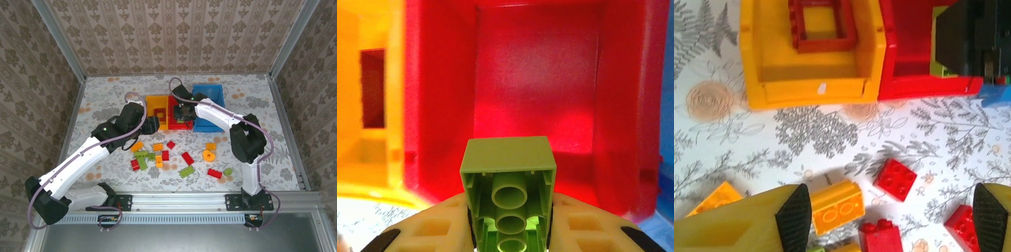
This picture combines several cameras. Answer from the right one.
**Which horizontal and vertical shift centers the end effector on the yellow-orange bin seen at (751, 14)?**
Left by 112 mm / up by 15 mm.

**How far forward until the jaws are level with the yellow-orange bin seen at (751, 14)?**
182 mm.

